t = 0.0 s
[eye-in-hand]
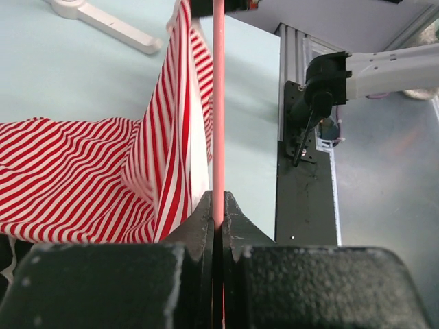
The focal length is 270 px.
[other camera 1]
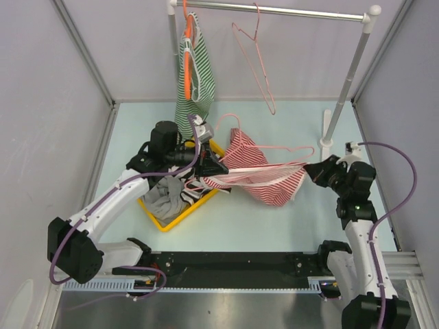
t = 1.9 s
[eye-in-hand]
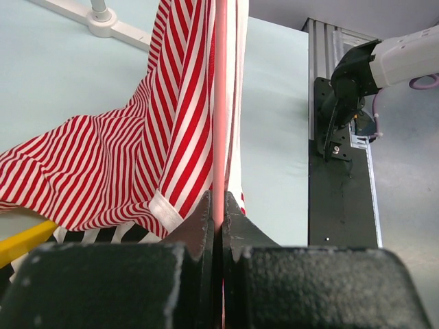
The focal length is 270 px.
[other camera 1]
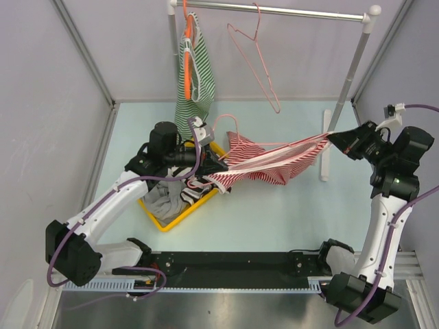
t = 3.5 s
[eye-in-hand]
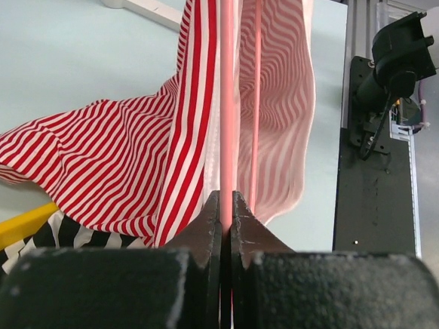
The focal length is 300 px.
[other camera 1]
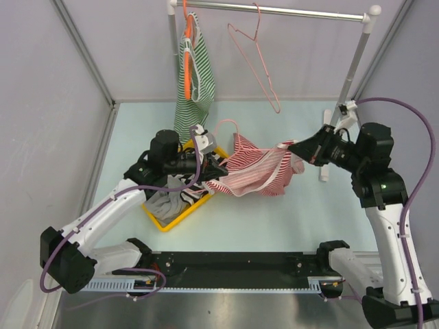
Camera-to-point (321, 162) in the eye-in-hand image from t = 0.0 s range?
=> about 53.9 cm
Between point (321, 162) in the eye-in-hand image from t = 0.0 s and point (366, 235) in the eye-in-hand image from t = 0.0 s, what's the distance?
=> about 16.1 cm
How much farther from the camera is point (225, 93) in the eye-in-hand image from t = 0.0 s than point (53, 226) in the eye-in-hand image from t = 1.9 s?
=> 22.6 cm
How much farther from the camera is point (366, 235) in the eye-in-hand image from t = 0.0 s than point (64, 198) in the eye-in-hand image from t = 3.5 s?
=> 16.6 cm
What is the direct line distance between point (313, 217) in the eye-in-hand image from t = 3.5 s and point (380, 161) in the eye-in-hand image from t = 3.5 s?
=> about 15.8 cm
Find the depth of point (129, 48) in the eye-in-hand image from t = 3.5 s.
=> about 50.4 cm
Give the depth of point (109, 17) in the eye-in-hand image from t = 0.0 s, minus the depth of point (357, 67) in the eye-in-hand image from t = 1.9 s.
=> 8.7 cm
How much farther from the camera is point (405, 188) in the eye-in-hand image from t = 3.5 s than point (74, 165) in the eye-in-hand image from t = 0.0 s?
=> 10.2 cm
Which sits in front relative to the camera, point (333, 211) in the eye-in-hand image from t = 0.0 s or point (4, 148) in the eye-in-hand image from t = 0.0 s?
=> point (4, 148) in the eye-in-hand image from t = 0.0 s
